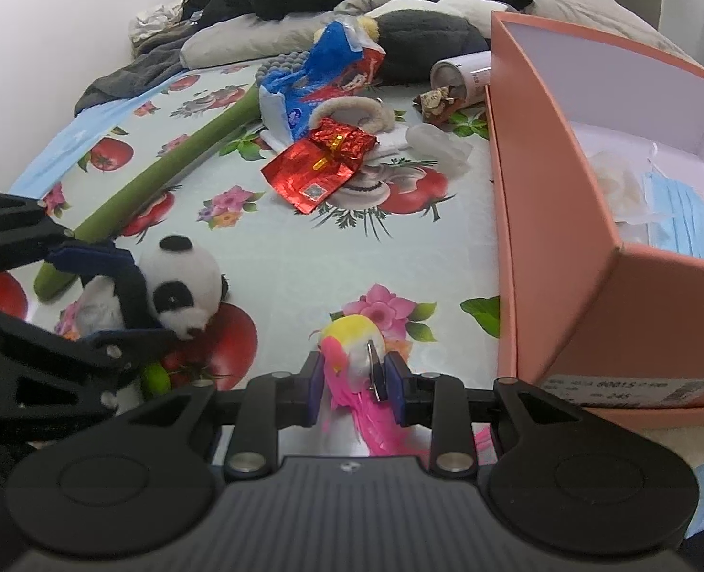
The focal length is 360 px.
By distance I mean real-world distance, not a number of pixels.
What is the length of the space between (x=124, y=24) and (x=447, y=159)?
1971mm

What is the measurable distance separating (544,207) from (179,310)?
177 millimetres

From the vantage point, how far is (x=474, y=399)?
8.7cm

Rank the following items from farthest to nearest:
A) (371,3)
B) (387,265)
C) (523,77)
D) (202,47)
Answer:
(202,47) > (371,3) > (387,265) > (523,77)

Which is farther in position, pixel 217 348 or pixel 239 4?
pixel 239 4

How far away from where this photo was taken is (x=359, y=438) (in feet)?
0.491

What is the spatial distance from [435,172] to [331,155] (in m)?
0.090

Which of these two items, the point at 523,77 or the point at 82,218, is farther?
the point at 82,218

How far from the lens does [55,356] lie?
102 millimetres

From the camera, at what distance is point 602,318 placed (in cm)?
7.7

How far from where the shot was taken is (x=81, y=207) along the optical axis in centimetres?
31.6

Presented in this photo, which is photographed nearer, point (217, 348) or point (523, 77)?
point (523, 77)

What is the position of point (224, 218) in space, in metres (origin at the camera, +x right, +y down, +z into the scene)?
(-0.107, -0.056, 0.281)

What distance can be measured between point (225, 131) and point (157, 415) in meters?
0.365

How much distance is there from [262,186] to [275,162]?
0.120 ft

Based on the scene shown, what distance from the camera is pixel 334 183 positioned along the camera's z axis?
0.933ft

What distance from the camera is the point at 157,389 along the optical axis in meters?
0.183

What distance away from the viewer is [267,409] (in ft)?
0.249

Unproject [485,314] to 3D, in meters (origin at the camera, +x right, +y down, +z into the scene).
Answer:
(0.077, 0.016, 0.193)

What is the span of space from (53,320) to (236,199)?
209 millimetres

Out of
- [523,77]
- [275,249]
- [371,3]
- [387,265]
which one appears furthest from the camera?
[371,3]

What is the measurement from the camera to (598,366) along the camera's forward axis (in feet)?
0.308

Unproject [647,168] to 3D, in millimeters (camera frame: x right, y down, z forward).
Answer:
(305, -117, 255)
